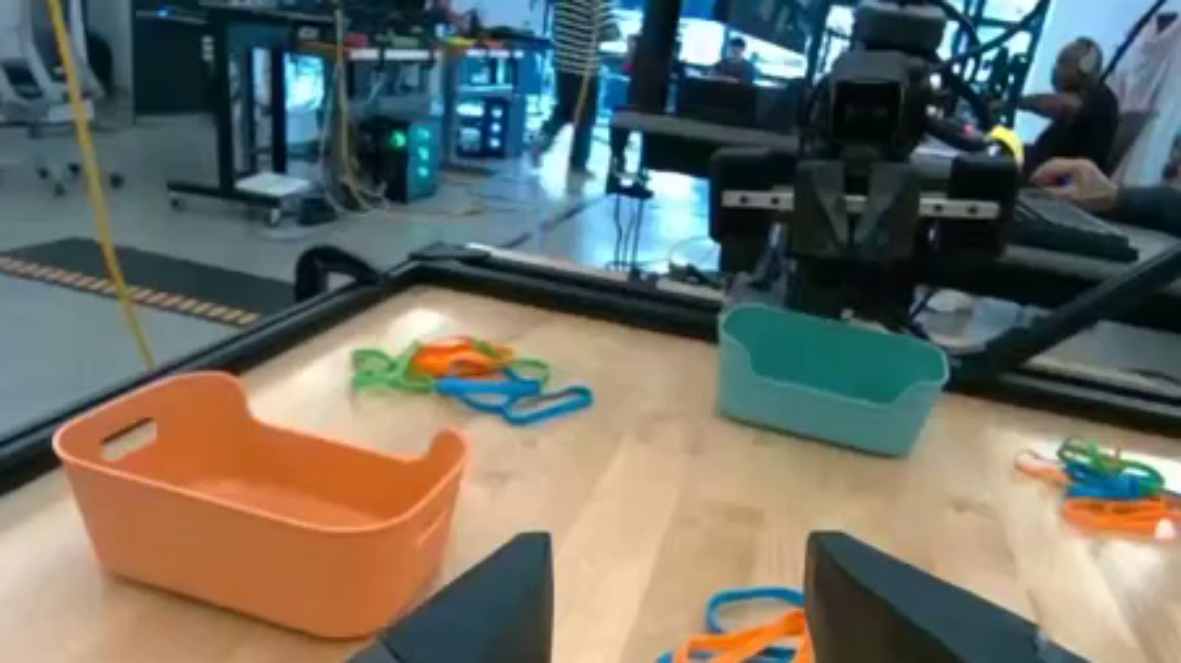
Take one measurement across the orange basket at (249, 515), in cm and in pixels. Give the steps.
Physical size ≈ 15.4 cm
Edges: (56, 450), (441, 547)
Size in pixels = √((441 − 56)² + (547 − 450)²) = 397 px
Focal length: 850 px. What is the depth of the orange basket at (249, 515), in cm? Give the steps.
Depth = focal length × physical size / size in pixels = 850 × 15.4 / 397 = 33.0 cm
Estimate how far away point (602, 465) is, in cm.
50.4
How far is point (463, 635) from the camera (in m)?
0.07
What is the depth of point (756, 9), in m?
0.98
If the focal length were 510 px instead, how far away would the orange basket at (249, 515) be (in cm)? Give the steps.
Depth = focal length × physical size / size in pixels = 510 × 15.4 / 397 = 19.8 cm
